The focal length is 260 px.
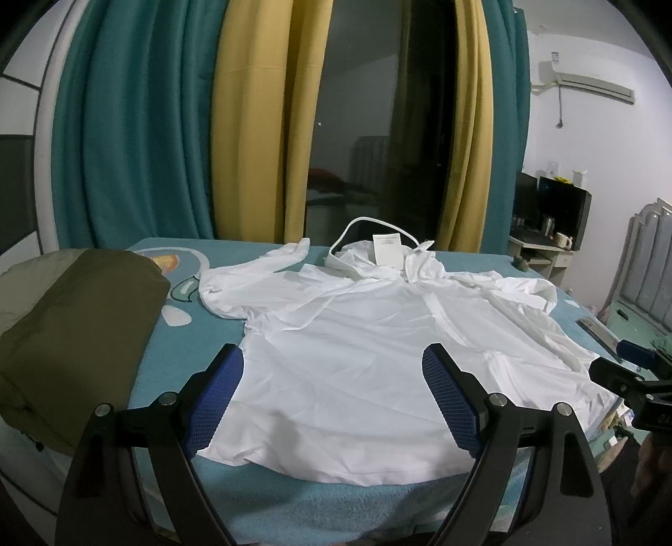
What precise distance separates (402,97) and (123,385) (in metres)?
1.367

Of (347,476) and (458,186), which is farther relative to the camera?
(458,186)

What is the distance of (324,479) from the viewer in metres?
0.161

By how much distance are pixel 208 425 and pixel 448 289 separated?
48.5 centimetres

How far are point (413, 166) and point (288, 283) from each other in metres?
0.976

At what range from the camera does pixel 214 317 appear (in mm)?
358

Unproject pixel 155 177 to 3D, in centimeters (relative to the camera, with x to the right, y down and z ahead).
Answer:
(-54.1, -29.9, 61.8)

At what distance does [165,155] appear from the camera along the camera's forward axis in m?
0.592

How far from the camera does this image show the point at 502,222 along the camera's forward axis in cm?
107.8

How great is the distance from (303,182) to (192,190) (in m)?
0.331

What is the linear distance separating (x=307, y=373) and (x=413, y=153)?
1.166 metres

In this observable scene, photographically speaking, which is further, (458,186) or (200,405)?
(458,186)

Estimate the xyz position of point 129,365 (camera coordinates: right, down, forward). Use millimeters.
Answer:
(-242, 108, 225)

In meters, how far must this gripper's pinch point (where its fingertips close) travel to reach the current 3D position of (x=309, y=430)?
0.129

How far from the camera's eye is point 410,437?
19.2 centimetres

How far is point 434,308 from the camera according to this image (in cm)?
37.0

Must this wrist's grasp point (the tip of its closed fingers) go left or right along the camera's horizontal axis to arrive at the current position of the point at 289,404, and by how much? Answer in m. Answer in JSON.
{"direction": "left", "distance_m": 0.042}

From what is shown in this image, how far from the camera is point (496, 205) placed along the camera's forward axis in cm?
104.5

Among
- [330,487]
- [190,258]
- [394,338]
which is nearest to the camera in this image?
[330,487]

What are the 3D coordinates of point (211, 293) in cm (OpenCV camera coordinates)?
(-20.2, 3.1, 40.3)

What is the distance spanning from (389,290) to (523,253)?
1223 millimetres

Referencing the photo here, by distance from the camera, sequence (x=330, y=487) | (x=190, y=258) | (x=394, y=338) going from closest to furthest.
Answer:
(x=330, y=487) → (x=394, y=338) → (x=190, y=258)

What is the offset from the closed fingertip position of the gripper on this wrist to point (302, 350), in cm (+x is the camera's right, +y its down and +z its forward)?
(-3.6, 5.6, 17.2)

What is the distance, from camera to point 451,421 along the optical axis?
0.074 m

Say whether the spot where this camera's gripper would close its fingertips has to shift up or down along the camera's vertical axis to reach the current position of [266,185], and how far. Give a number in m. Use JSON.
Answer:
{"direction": "up", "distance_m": 0.292}

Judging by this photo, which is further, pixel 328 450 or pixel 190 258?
pixel 190 258

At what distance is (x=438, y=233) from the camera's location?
1.128 metres
